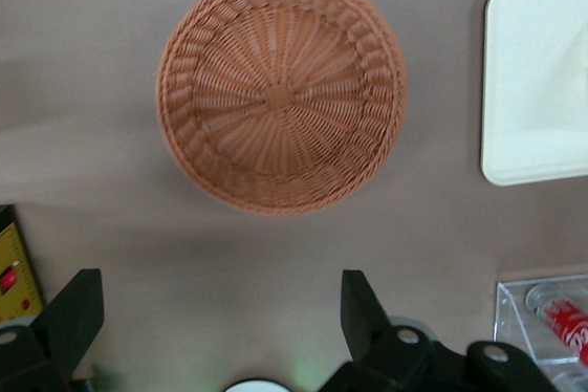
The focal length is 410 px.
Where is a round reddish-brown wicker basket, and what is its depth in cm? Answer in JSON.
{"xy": [281, 80], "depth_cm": 50.9}
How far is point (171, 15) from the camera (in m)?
0.497
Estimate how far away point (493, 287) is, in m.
0.618
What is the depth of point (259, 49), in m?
0.497
